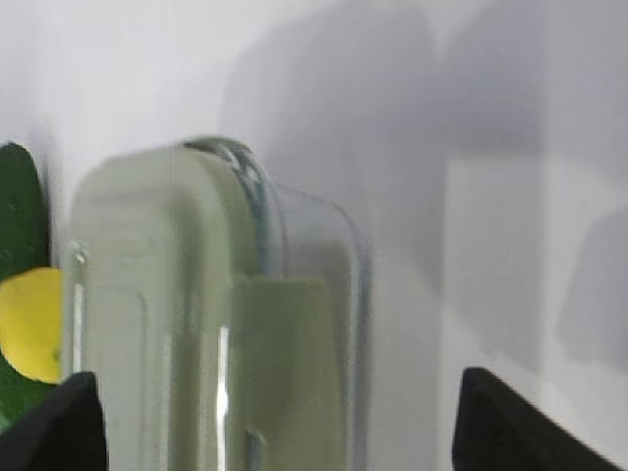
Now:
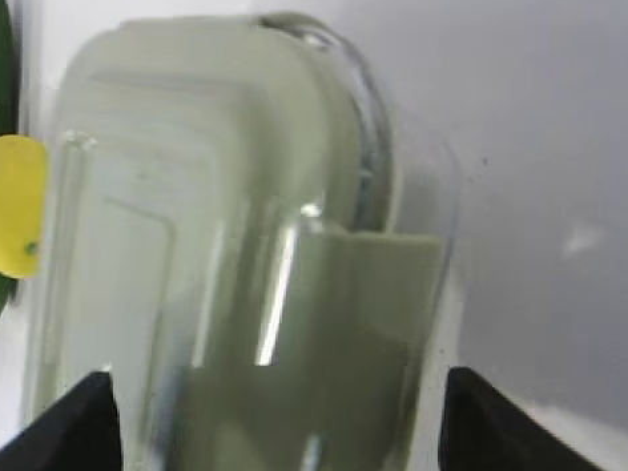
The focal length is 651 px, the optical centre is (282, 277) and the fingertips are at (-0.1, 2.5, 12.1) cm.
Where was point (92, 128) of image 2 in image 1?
[89, 237]
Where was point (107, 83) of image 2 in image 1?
[96, 204]
